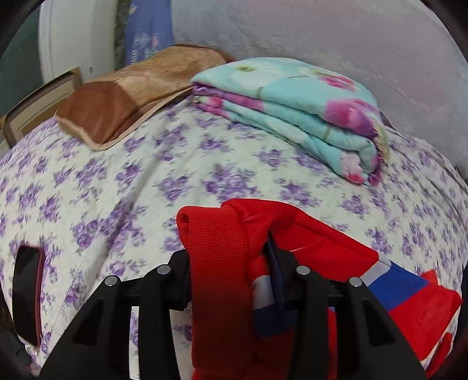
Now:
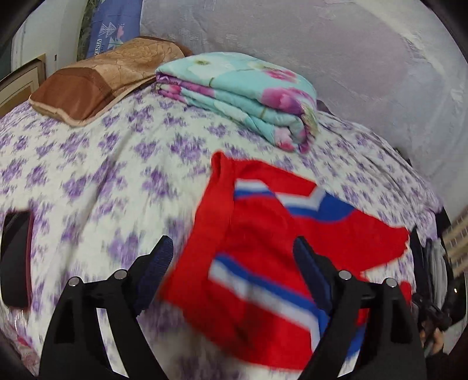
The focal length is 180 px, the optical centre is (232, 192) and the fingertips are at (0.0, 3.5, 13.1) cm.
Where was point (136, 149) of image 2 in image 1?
[161, 186]
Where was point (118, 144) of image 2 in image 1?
[137, 178]
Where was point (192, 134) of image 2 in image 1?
[237, 164]
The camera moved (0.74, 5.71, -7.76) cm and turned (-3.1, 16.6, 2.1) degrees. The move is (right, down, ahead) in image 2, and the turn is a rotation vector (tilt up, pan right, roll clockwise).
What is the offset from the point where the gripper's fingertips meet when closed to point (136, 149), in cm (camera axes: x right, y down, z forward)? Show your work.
Match in image 1: (161, 186)
Lens distortion: too large to triangulate
Estimated depth ≈ 26.1 cm
Right of the camera ≈ -15.8 cm
Down from the camera ≈ -7.1 cm
From the fingertips = (right, down, depth) - fingertips = (-15.8, -7.1, 26.1) - (0.0, 3.5, 13.1) = (-15.8, -10.6, 13.0) cm
Between the fingers? no
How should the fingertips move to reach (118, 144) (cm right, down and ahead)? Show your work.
Match in image 1: (137, 178)
Lens distortion: too large to triangulate
Estimated depth ≈ 25.0 cm
Right of the camera ≈ -19.2 cm
Down from the camera ≈ -8.0 cm
From the fingertips = (right, down, depth) - fingertips = (-19.2, -8.0, 25.0) - (0.0, 3.5, 13.1) = (-19.2, -11.5, 11.9) cm
Between the fingers? no
